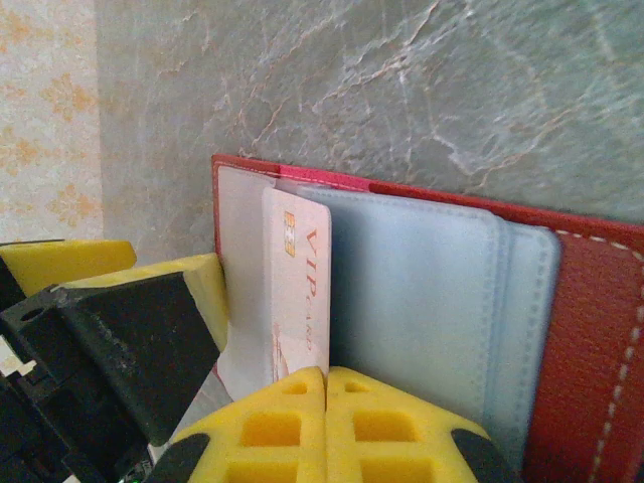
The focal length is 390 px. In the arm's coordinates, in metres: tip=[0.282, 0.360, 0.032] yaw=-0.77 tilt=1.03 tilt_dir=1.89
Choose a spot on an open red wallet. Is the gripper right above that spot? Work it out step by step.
Open red wallet: at (594, 333)
Going straight down, the gripper lands at: (374, 372)
Gap right in the image: about 0.051 m
Gap up in the image: about 0.023 m
Image right, in the arm's axes = (cos(yaw), sin(yaw)) = (cos(-0.77), sin(-0.77)) = (0.718, -0.696)
Image up, in the arm's axes = (-sin(yaw), cos(yaw)) = (0.696, 0.718)
Move = gap right * image right + gap up * image up = 0.051 * (0.718, -0.696) + 0.023 * (0.696, 0.718) = (0.053, -0.019) m
New position = tip + move = (0.282, 0.360) + (0.053, -0.019) = (0.335, 0.341) m
Length of the move = sqrt(0.053^2 + (-0.019)^2) = 0.056 m
Lined up (within 0.02 m)? 0.056 >= 0.02, so no
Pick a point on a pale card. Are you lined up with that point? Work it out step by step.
Pale card: at (300, 277)
Going straight down, the gripper lands at: (374, 372)
Gap right in the image: about -0.013 m
Gap up in the image: about 0.025 m
Image right, in the arm's axes = (cos(yaw), sin(yaw)) = (cos(-0.77), sin(-0.77)) = (0.718, -0.696)
Image up, in the arm's axes = (-sin(yaw), cos(yaw)) = (0.696, 0.718)
Move = gap right * image right + gap up * image up = -0.013 * (0.718, -0.696) + 0.025 * (0.696, 0.718) = (0.008, 0.027) m
New position = tip + move = (0.282, 0.360) + (0.008, 0.027) = (0.290, 0.387) m
Length of the move = sqrt(0.008^2 + 0.027^2) = 0.028 m
Lined up (within 0.02 m)? 0.028 >= 0.02, so no
